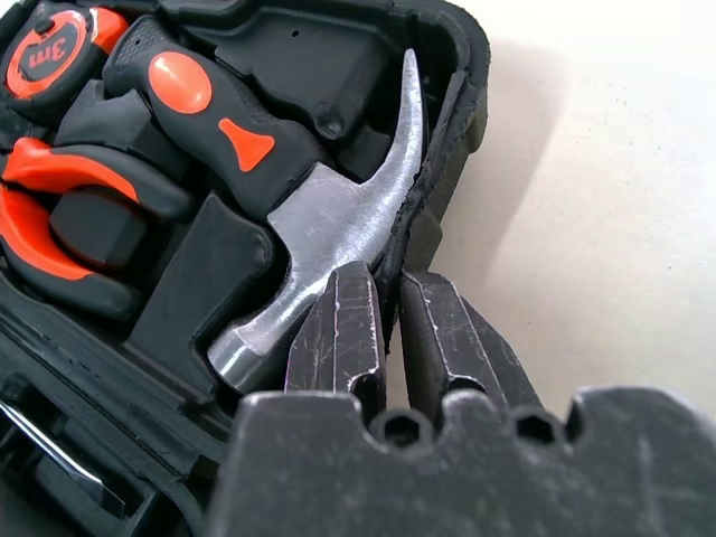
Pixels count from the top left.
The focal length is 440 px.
The spot at pixel <639, 332> appears at a camera distance of 11.1 centimeters.
In this photo, of the spot at pixel <693, 76> and the spot at pixel <30, 74>, the more distant one is the spot at pixel <30, 74>.
As for the spot at pixel <87, 320> and the spot at pixel <194, 434>, the farther away is the spot at pixel <87, 320>.
The z-distance from the camera to the spot at pixel <213, 379> is 10.4 centimeters.
The spot at pixel <30, 74> and the spot at pixel <213, 379> sit about 17.1 centimeters from each other.
